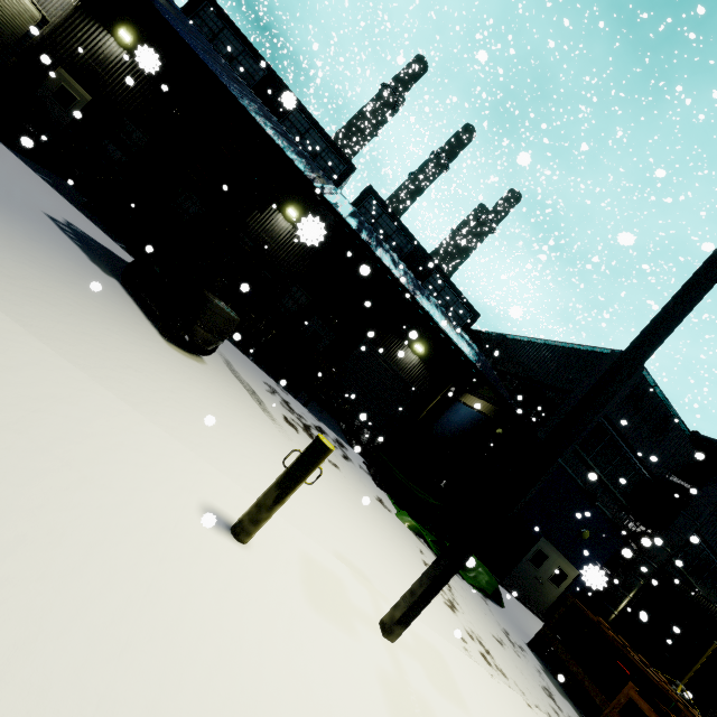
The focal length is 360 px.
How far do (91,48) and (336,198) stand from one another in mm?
11805

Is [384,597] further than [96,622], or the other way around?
[384,597]

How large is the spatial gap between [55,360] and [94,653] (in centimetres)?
263

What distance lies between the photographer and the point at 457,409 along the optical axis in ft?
65.9

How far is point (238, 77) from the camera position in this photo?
1515cm

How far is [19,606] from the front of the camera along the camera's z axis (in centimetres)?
160

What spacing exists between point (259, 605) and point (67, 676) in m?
1.44

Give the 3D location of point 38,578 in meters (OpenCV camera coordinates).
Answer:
(-1.56, 1.07, 1.75)

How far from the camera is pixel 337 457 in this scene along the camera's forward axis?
10133 mm

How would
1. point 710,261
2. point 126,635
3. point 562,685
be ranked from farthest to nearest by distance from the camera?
point 562,685, point 710,261, point 126,635

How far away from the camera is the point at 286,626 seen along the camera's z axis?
282cm

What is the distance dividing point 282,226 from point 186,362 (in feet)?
40.8

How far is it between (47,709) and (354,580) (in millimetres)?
3397

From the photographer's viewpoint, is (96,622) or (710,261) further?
(710,261)

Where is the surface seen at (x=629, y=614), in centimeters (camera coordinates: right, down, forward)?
(1142, 1081, 1513)

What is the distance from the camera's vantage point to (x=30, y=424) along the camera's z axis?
249cm

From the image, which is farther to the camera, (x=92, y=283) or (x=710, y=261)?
(x=92, y=283)

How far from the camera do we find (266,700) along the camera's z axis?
2170mm

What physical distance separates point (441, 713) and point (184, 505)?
321cm

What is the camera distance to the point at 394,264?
15.1 m

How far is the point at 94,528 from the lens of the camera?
7.23 ft

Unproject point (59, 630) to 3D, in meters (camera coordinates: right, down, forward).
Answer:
(-1.37, 1.25, 1.64)

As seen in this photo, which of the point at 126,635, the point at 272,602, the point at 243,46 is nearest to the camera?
the point at 126,635
